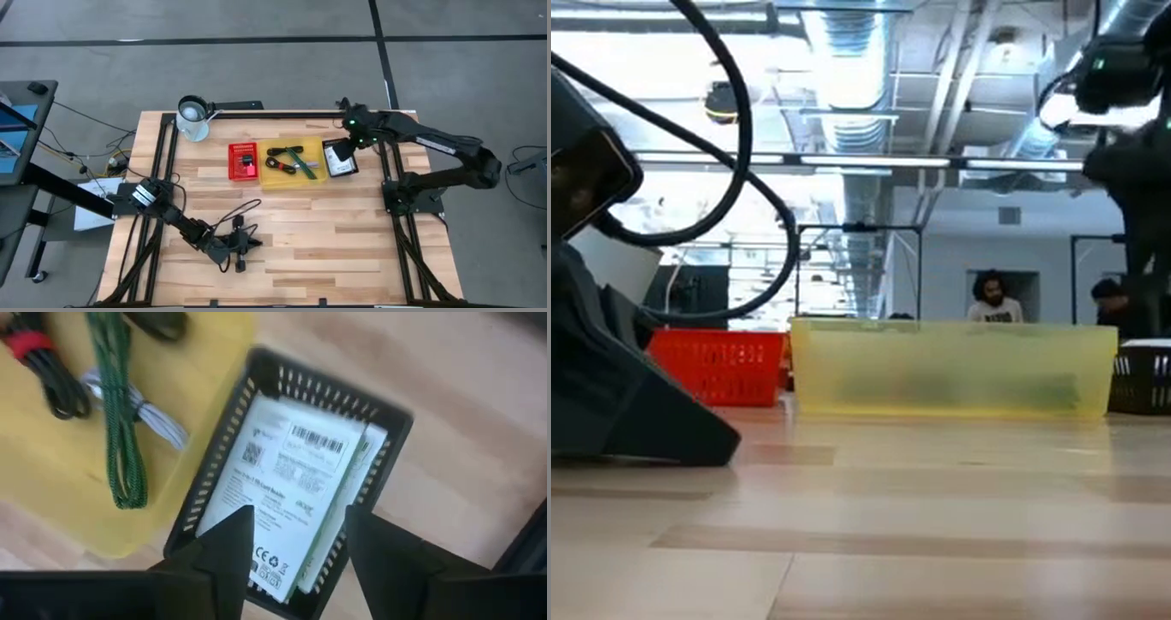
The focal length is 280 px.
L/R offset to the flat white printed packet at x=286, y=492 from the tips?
left: 0.4 centimetres
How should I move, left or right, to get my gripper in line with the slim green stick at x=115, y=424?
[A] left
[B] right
A
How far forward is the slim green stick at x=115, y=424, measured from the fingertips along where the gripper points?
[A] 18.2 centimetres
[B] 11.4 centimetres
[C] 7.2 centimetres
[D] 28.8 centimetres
B
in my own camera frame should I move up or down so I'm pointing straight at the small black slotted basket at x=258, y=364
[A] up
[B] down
A
